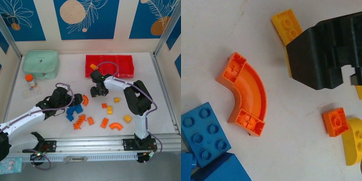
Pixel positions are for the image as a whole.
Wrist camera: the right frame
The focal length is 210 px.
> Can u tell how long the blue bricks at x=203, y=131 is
0.048 metres.
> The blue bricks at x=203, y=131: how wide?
0.033 metres.
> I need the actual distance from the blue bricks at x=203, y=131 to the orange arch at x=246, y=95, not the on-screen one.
0.061 metres.
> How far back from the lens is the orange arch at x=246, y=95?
0.224 metres.
